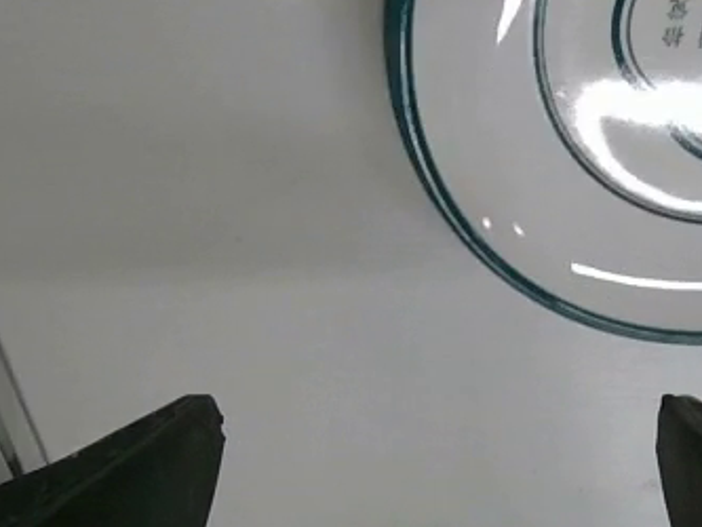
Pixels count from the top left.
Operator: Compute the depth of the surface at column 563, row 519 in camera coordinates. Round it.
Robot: 0.34 meters
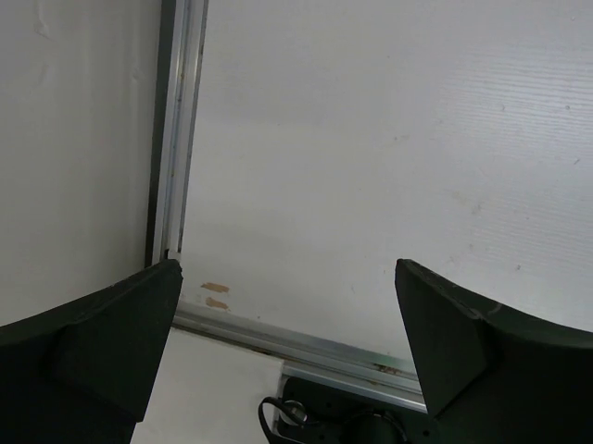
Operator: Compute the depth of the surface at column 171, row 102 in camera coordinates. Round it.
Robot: 0.41 meters
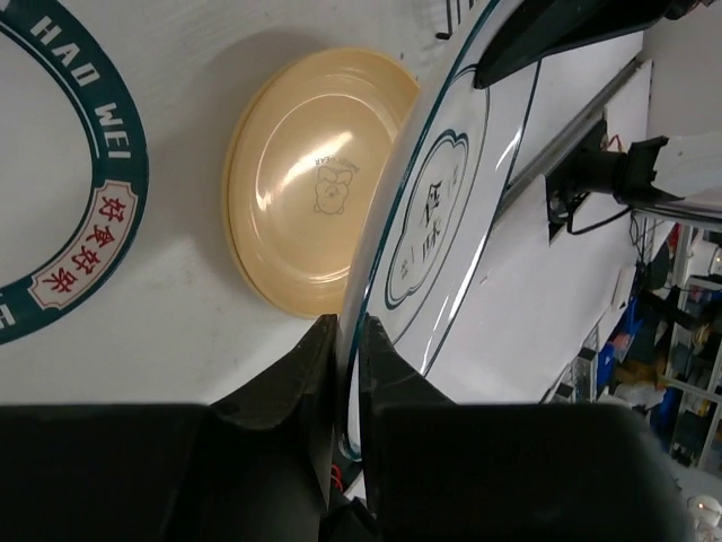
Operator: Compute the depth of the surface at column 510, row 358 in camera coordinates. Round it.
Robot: 0.70 meters
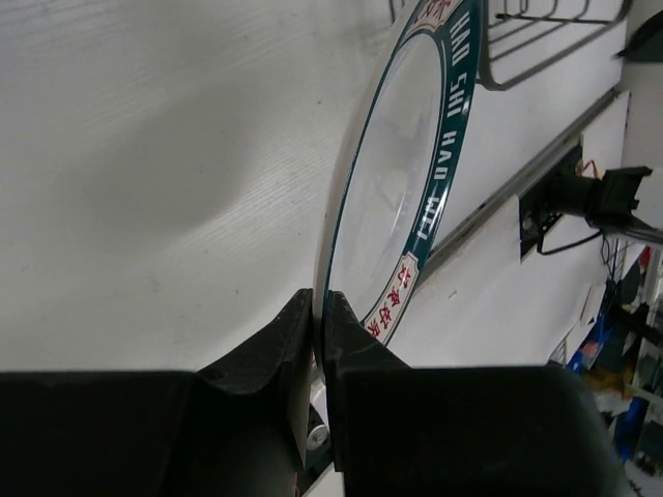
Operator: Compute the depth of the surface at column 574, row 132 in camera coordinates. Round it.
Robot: 0.65 meters
